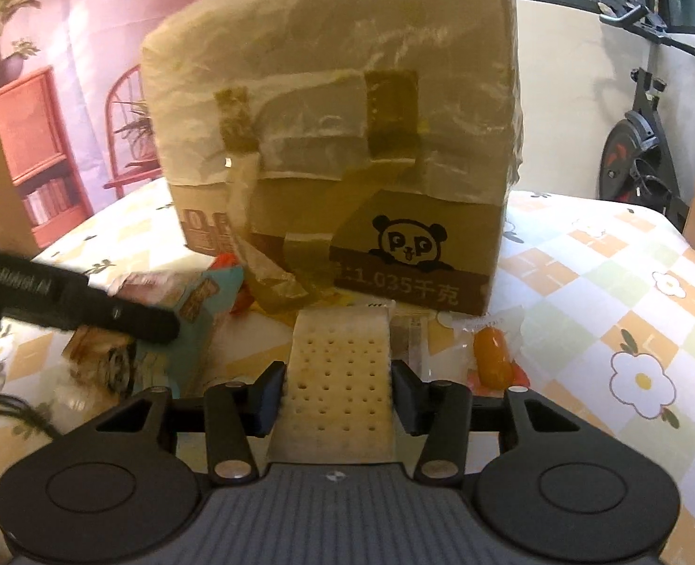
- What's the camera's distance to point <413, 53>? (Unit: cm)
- The depth is 14.7 centimetres.
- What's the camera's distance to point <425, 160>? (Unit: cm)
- The depth is 17.9 centimetres.
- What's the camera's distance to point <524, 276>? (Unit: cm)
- The depth is 26.3 centimetres.
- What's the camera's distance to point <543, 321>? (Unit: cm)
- The depth is 21.9 centimetres.
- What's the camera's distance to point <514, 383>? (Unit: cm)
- The depth is 17.6 centimetres.
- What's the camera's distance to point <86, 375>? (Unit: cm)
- The depth is 14.2 centimetres.
